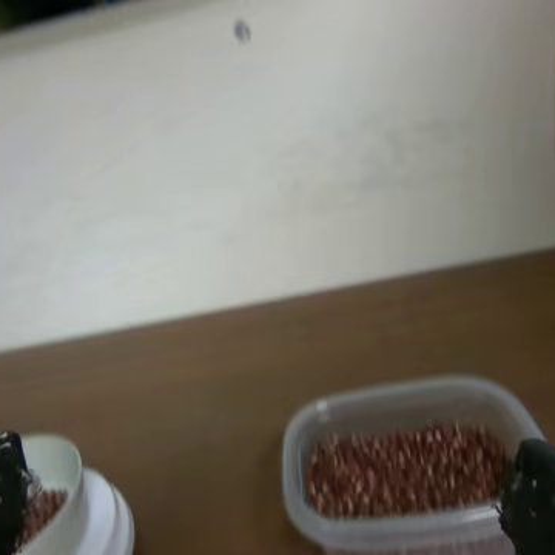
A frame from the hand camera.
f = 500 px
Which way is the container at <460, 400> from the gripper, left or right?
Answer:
right
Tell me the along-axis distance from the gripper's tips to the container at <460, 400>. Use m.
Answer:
0.22
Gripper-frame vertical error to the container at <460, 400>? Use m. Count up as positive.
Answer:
-0.16
